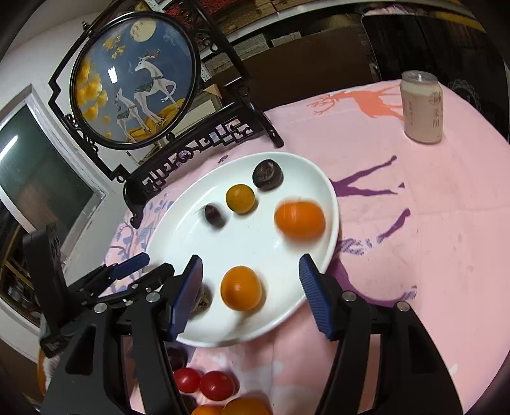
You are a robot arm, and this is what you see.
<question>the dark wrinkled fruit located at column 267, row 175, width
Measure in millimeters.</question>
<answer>roughly 40 mm</answer>
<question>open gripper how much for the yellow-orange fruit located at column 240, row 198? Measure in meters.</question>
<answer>roughly 0.036 m</answer>
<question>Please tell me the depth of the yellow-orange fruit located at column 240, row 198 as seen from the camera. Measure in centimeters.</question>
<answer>roughly 23.2 cm</answer>
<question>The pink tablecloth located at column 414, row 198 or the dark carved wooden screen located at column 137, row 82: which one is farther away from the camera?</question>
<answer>the dark carved wooden screen</answer>
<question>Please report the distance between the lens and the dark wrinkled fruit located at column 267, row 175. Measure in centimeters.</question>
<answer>roughly 24.3 cm</answer>
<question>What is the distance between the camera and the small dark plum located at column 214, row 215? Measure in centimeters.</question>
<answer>roughly 25.3 cm</answer>
